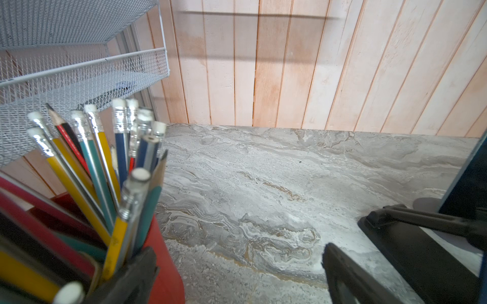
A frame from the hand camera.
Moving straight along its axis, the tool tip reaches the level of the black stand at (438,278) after 0.046 meters.
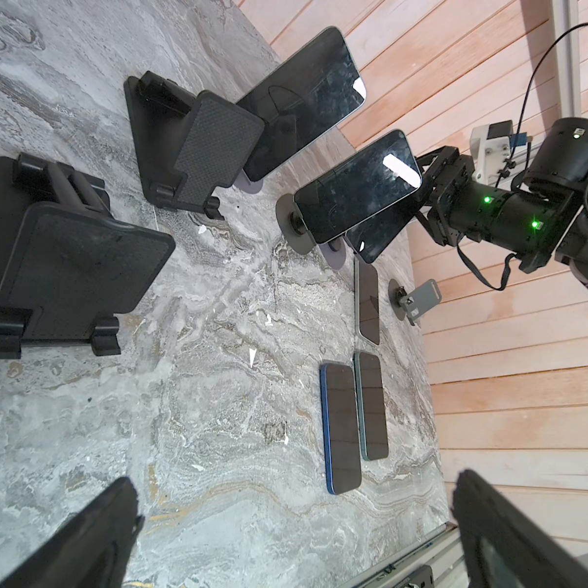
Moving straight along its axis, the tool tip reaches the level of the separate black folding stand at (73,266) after 0.099 meters.
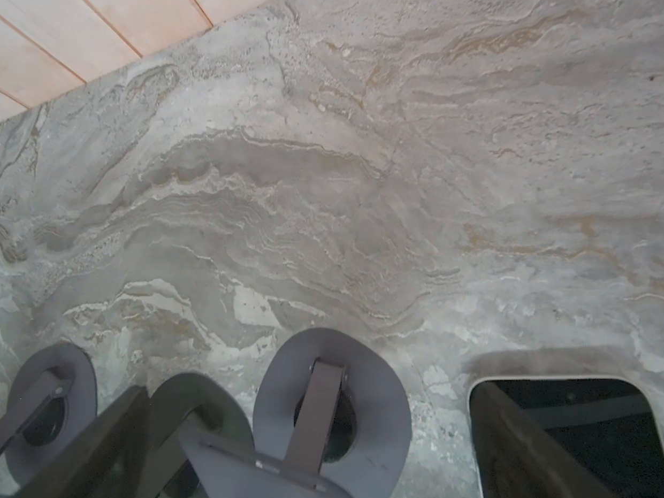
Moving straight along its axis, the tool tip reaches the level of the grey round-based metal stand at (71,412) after 0.095 meters.
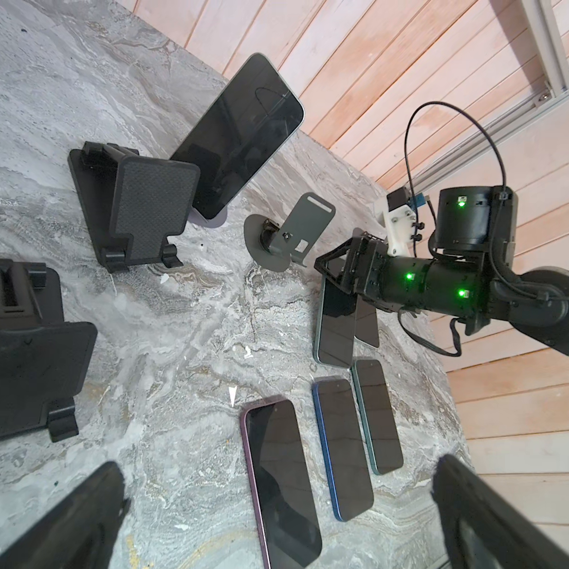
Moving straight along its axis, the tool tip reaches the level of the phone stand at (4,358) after 0.069 meters.
